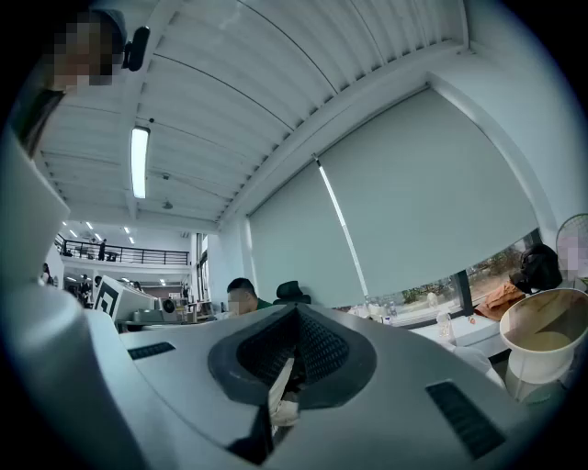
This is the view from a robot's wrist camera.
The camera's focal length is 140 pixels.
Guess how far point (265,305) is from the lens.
102.8 centimetres
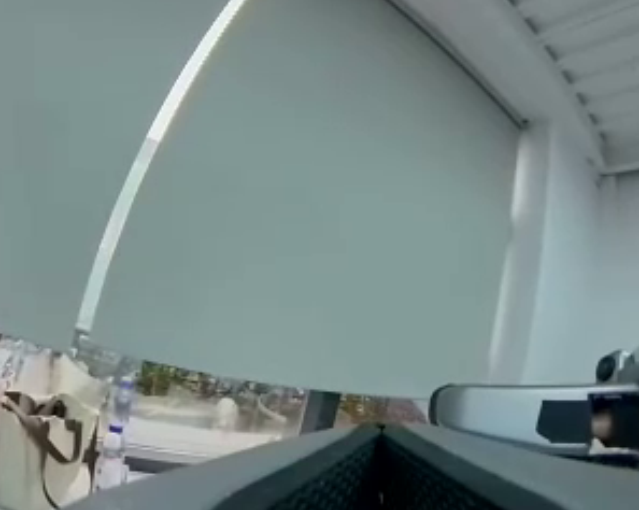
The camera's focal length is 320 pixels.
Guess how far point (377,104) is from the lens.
128.4 centimetres
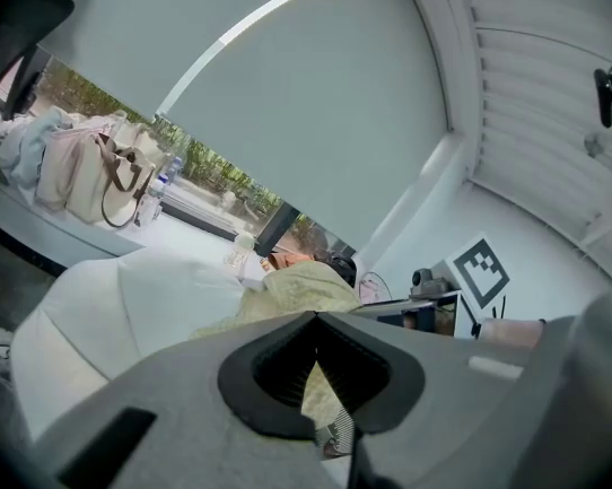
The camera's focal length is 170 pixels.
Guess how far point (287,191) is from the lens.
89.0 centimetres
